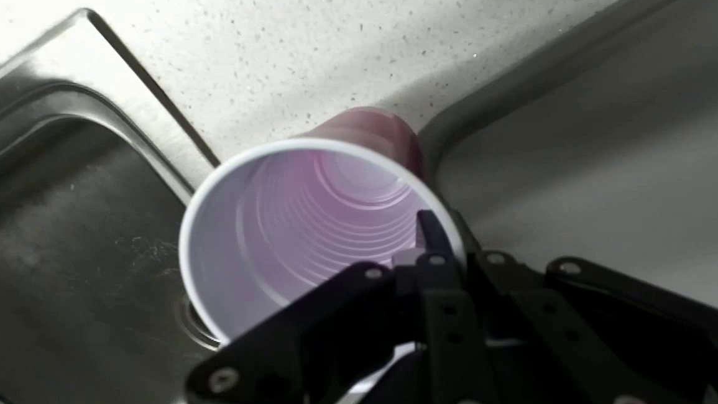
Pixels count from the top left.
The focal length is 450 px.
Would you say the spot at (x=165, y=74) lies more than 21 inches from where the camera is?
No.
the spot at (x=117, y=229) vs the spot at (x=247, y=120), which is further away
The spot at (x=117, y=229).
Work out how far the spot at (x=588, y=345) is from the camera's viewpoint. Use inches. A rough figure will do.
3 inches.
Is the spot at (x=497, y=217) farther from the camera than the spot at (x=507, y=374), or is it the other way around?
The spot at (x=497, y=217).
What's the distance from my viewpoint to the spot at (x=43, y=257)? Use inches. A rough figure will do.
22 inches.
I need the actual distance from the spot at (x=117, y=229) to the spot at (x=165, y=74), not the on-screen one. Use inches. A rough figure will do.
12 inches.
